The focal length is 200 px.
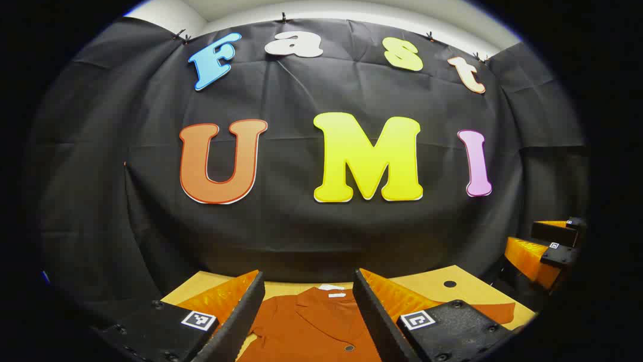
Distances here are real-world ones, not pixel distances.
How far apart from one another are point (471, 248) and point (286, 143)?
82.5cm

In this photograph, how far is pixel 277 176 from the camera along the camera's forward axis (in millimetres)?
531

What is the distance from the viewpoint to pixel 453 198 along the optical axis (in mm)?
530

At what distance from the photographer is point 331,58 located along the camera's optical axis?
0.56 m

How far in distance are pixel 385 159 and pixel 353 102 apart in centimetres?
22.2

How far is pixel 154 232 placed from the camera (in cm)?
49.1

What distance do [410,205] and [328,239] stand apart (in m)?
0.28

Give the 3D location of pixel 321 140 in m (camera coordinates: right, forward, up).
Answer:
(0.001, 0.534, 0.132)

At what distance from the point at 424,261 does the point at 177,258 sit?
0.93 meters

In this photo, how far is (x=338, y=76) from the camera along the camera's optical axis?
553mm

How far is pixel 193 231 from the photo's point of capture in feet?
1.70

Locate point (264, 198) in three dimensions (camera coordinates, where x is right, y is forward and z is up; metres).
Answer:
(-0.162, 0.527, -0.057)

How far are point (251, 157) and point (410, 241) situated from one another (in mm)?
579

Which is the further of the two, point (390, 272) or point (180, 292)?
point (390, 272)

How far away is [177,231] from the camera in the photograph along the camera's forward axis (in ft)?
1.70

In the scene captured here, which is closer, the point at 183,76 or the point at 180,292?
the point at 180,292

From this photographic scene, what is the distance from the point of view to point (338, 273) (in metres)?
0.55

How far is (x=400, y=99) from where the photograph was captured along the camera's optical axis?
0.55 metres

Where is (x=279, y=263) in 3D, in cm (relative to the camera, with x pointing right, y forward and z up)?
(-13.1, 54.2, -29.5)

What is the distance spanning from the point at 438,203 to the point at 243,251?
657 mm
